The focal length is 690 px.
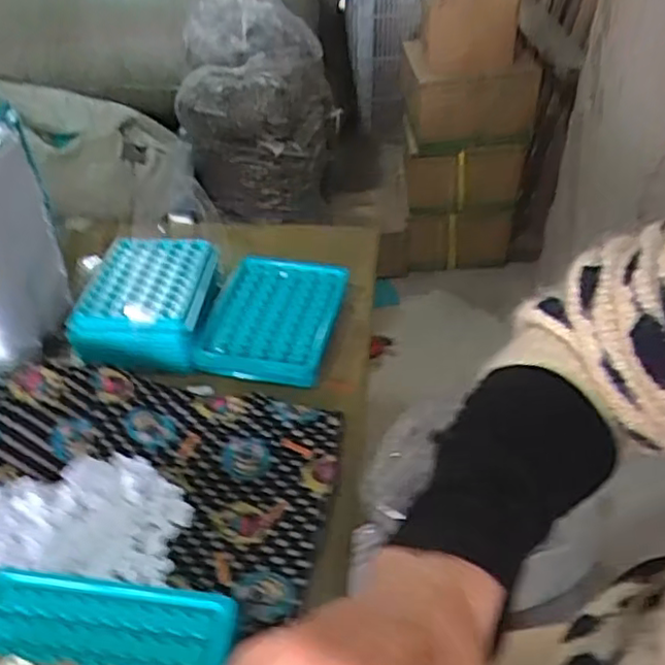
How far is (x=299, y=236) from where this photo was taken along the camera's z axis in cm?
68.1

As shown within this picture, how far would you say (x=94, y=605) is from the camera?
325 millimetres

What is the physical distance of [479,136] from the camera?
1.883 metres

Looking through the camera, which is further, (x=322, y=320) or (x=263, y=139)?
(x=263, y=139)

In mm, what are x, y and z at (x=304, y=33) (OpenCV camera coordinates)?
(-79, -755, 1833)

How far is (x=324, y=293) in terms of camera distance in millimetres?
579

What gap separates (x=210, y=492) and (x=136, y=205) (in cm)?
138.3

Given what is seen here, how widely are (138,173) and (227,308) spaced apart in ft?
4.243

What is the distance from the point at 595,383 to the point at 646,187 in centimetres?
102.7

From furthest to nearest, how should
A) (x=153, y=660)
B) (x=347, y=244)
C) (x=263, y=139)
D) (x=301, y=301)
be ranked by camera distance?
(x=263, y=139)
(x=347, y=244)
(x=301, y=301)
(x=153, y=660)

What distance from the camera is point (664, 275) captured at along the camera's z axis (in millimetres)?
317

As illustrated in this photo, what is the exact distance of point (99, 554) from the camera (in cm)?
38.0

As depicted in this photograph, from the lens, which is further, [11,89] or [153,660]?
[11,89]

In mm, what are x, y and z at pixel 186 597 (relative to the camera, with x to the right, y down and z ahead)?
(-74, 134, 331)

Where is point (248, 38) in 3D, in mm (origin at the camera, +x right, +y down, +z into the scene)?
(-216, -731, 1788)

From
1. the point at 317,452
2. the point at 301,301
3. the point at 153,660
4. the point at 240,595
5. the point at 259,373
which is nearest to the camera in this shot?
the point at 153,660

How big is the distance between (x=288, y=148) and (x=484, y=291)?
65.5 centimetres

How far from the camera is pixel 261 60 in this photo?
69.82 inches

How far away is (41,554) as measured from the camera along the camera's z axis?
37.6 cm

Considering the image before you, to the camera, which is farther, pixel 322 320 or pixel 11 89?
pixel 11 89

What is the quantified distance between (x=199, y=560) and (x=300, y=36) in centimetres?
168.3

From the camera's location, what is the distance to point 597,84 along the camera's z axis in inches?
58.69

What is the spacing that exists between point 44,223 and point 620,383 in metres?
0.445
